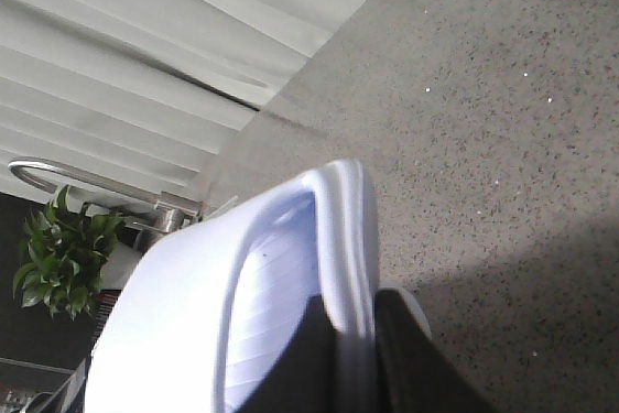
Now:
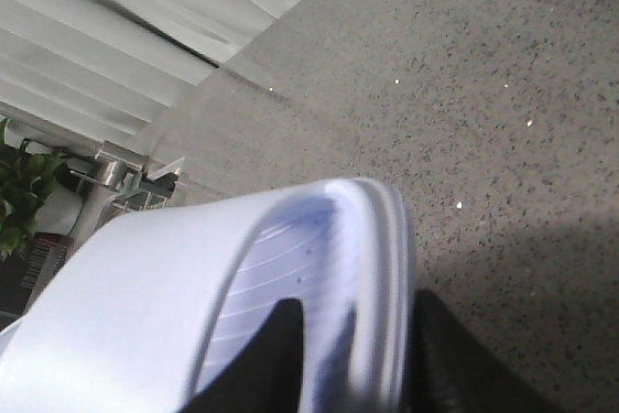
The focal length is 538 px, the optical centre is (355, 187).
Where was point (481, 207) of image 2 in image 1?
[516, 180]
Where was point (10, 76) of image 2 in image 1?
[72, 144]
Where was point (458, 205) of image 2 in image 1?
[495, 182]
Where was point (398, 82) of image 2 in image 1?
[428, 90]
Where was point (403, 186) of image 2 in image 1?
[445, 177]
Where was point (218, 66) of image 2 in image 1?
[259, 109]
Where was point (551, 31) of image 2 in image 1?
[558, 22]
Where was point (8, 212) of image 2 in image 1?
[75, 271]
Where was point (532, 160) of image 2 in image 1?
[555, 131]
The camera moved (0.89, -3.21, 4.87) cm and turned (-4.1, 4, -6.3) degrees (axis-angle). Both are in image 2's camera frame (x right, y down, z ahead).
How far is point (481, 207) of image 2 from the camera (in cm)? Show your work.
In image 1: (516, 180)
Lens distortion: small
Corrected for the turn = (516, 180) rotated by (4.1, -4, 6.3) degrees = (478, 157)
Shift in y = 157 - 207 = -50 px
Pixels from centre = 157 - 187 = -30 px
Depth = (focal length * move down - pixels from centre * move ahead) / shift = (538 * (-3.21) - (-30) * 4.87) / (-50) = (-1726.98 - (-146.1)) / (-50) = -1580.88 / (-50) = 31.6 cm
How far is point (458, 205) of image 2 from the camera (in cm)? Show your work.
In image 1: (495, 182)
Lens distortion: small
Corrected for the turn = (495, 182) rotated by (4.1, -4, 6.3) degrees = (458, 157)
Shift in y = 157 - 205 = -48 px
Pixels from centre = 157 - 187 = -30 px
Depth = (focal length * move down - pixels from centre * move ahead) / shift = (538 * (-3.21) - (-30) * 4.87) / (-48) = (-1726.98 - (-146.1)) / (-48) = -1580.88 / (-48) = 32.9 cm
